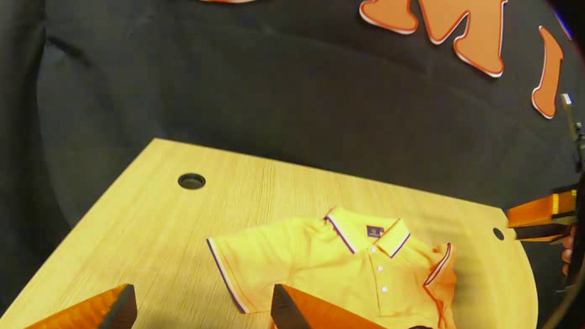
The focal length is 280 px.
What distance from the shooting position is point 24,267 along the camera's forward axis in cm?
43.7

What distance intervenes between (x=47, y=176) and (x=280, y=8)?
0.785 m

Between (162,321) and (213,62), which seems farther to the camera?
(213,62)

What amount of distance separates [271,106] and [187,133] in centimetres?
23.0

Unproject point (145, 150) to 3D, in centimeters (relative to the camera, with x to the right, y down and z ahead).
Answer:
(-36.2, -4.3, 59.8)

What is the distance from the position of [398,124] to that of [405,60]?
0.171m

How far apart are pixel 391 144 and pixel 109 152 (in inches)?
30.18

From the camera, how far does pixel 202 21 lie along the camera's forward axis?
0.482 m

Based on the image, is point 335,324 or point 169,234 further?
point 169,234

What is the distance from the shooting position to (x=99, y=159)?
2.067 ft

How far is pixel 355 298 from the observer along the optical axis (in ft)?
1.211

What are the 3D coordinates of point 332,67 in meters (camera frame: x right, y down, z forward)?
(0.098, -0.230, 0.542)

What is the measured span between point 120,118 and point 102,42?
0.240 metres

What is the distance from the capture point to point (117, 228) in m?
0.374

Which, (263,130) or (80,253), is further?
(263,130)

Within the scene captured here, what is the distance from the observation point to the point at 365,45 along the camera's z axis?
0.509 meters

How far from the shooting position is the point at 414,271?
44.9cm

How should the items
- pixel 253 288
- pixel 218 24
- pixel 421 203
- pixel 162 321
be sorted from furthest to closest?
pixel 421 203 > pixel 218 24 > pixel 253 288 > pixel 162 321

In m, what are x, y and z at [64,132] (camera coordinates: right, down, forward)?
(-0.624, -0.113, 0.551)

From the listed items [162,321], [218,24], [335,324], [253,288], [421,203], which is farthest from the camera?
[421,203]

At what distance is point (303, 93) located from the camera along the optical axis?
581 mm

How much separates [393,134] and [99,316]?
664 millimetres

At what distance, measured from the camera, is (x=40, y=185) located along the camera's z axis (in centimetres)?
49.9
